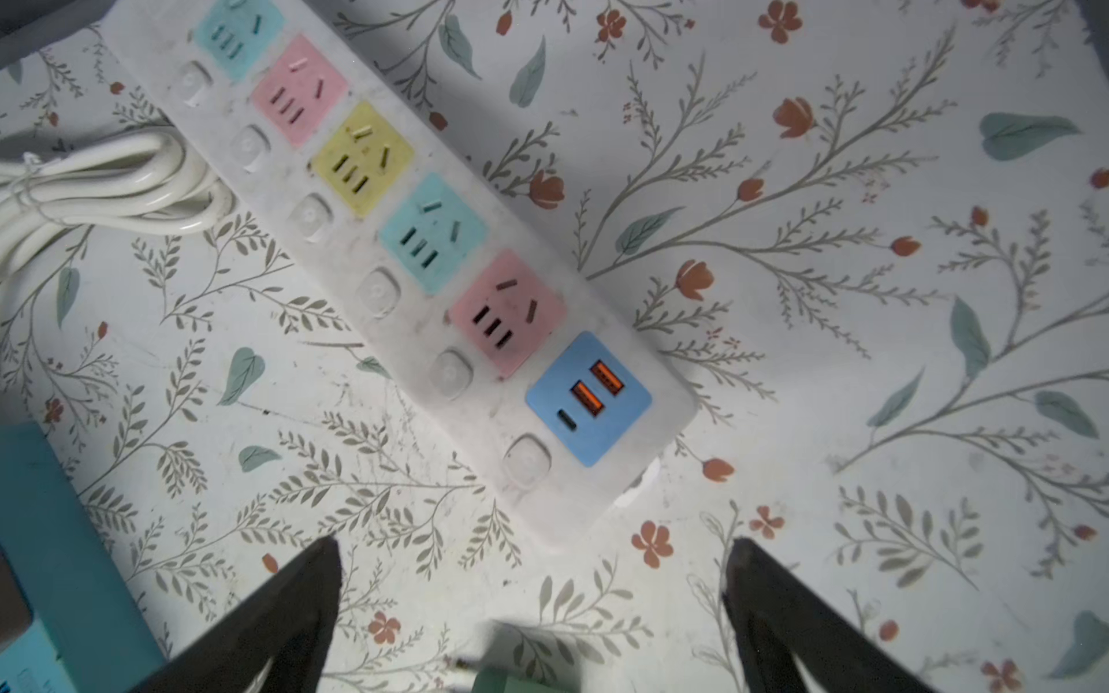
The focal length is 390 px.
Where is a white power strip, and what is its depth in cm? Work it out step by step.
Position in the image: (560, 402)
Opposite edges: (325, 291), (462, 161)
Span in the image = √((462 - 325)² + (291 - 161)²) = 189 px
Physical span ≈ 7.3 cm
Distance from the camera = focal length · physical span / span in the image = 390 · 7.3 / 189 = 15.1 cm
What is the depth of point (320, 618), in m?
0.083
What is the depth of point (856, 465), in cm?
15.3
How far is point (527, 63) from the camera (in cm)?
18.0
